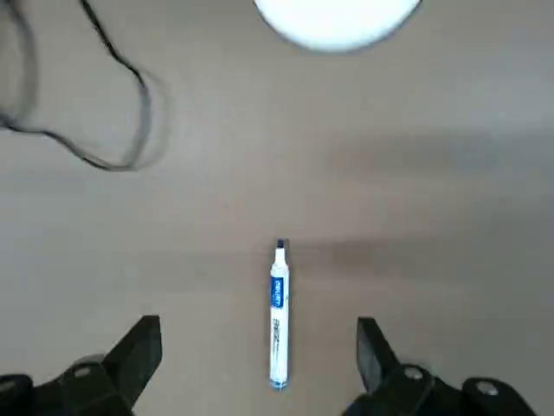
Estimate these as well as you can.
Query: camera to the marker seen at [277, 316] distance pls
Result: 29.8 centimeters
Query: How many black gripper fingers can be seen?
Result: There are two black gripper fingers.
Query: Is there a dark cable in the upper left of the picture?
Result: Yes, there is.
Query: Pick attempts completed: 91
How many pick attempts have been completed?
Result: 91 pick attempts
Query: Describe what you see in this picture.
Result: A white marker with a blue label lies on a plain light-coloured surface, with a dark cable at the upper left, part of a white rounded object at the top and two black gripper fingers at the bottom.
Query: Distance of point [16, 321] from the lens?
Result: 35.5 centimeters
Query: Straight-line distance, the marker seen at [277, 316] to point [16, 321]?
Result: 28.5 centimeters
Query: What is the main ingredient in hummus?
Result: Chickpeas
